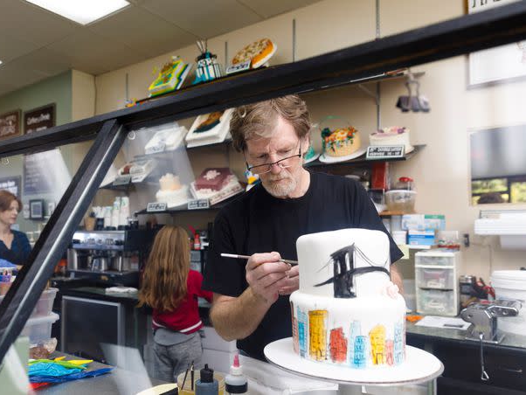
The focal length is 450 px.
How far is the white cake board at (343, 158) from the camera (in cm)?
308.4
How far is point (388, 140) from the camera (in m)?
2.910
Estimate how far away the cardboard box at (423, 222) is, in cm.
292.0
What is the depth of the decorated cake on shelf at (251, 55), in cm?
346.7
